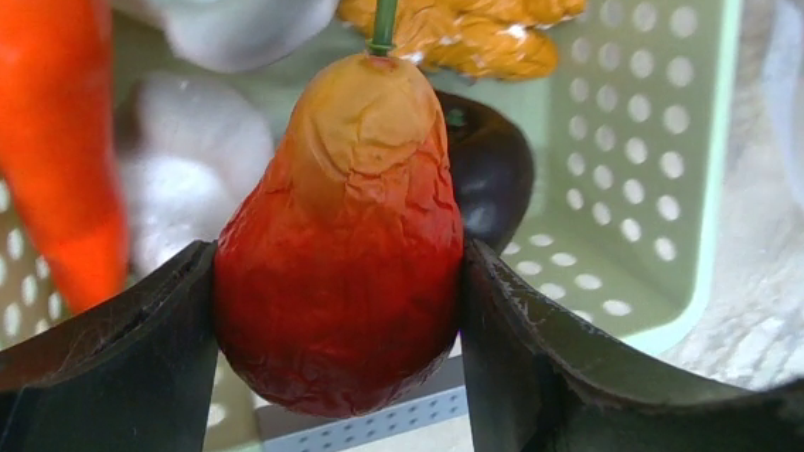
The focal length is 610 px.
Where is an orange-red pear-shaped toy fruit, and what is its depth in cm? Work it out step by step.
Location: (341, 241)
Edge pixels: (283, 139), (463, 240)
Size in the image = sqrt((463 - 283)^2 + (240 - 139)^2) = 206 px
True size: about 4.2 cm
Distance from the camera = focal length * true size / size in the image = 610 * 4.2 / 206 = 12.4 cm
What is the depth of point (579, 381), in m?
0.07
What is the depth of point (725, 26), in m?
0.17
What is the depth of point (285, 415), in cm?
16.9
